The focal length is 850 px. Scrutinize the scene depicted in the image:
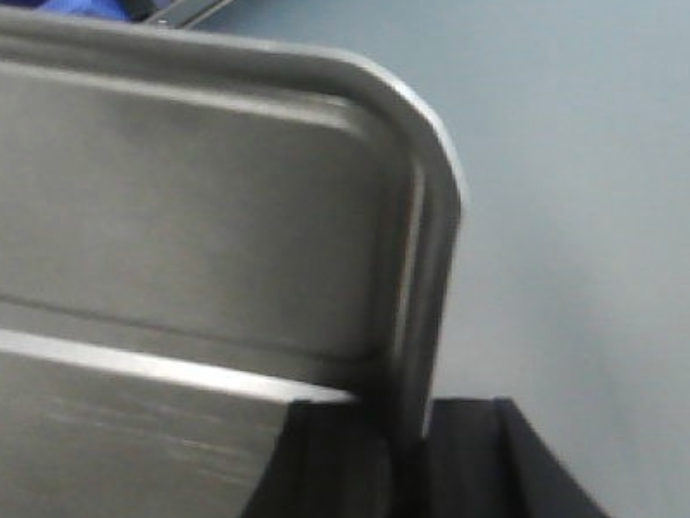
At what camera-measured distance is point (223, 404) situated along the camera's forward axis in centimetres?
13.5

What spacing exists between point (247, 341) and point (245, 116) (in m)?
0.036

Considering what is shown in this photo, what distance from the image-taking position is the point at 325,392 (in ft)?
0.423

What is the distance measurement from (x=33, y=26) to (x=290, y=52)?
0.034m

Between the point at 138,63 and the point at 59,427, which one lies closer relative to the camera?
the point at 138,63

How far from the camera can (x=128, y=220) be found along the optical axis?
0.126m

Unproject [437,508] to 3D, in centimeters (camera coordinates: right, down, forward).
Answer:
(1.0, 2.6, 9.0)

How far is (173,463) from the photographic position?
0.143 meters

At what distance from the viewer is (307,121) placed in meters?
0.111

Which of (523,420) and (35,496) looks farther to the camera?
(35,496)

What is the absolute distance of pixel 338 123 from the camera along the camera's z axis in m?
0.110

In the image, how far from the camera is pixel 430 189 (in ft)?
0.359

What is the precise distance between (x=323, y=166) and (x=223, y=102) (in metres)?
0.015

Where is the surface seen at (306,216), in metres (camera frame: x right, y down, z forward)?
(-0.005, -0.006, 0.119)

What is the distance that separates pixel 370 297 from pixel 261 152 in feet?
0.084

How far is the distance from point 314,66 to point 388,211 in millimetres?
22

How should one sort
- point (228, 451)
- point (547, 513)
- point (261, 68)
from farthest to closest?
point (228, 451), point (261, 68), point (547, 513)

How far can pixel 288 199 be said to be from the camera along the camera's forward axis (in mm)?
117

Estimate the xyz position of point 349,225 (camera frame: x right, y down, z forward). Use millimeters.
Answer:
(1, -5, 118)

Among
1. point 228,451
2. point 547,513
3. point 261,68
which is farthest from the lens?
point 228,451

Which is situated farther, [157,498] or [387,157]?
[157,498]

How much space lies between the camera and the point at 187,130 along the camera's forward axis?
116 mm
